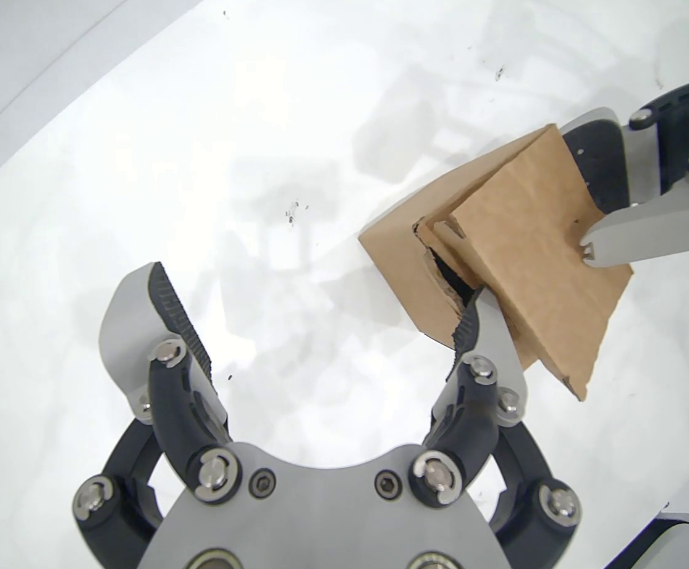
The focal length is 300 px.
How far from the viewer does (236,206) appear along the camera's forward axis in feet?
0.59

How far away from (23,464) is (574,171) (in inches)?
14.11

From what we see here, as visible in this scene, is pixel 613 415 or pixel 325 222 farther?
pixel 613 415

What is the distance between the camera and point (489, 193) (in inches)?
4.31

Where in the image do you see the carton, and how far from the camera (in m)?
[533,265], 0.115 m

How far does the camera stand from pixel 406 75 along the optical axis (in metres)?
0.19

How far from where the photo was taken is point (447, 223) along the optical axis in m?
0.11

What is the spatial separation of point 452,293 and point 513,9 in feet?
0.74

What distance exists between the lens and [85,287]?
6.53 inches

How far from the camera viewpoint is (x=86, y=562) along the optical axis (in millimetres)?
178

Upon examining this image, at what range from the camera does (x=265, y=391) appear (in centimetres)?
19.3

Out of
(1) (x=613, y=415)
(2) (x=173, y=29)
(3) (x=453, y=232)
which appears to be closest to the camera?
(3) (x=453, y=232)

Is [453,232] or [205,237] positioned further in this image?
[205,237]

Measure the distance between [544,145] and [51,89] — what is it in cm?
106.2

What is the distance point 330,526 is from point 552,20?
0.33 metres

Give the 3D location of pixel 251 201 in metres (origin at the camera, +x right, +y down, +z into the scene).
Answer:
(-0.058, -0.052, 0.180)

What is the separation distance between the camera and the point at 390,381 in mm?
209

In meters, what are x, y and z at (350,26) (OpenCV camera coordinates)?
(0.004, -0.165, 0.180)
